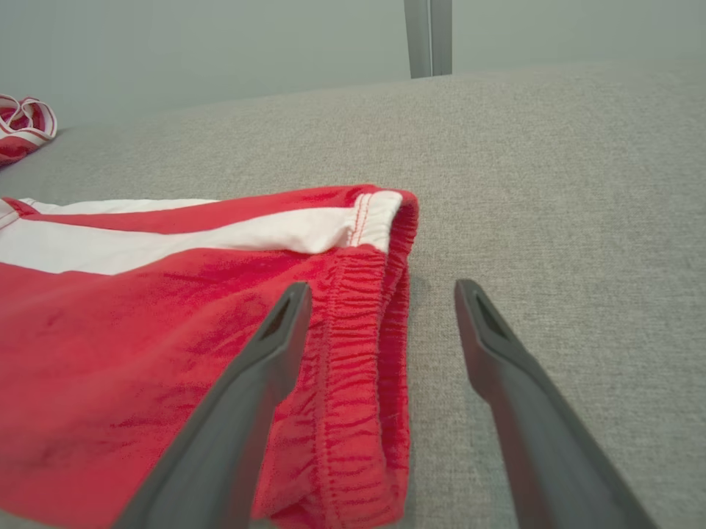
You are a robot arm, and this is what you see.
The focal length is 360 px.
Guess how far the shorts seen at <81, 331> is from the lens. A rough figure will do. Approx. 7 inches
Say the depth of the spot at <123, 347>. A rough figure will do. Approx. 7 inches
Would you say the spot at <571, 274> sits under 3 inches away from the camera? No
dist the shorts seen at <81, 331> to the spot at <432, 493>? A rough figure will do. Approx. 7 inches
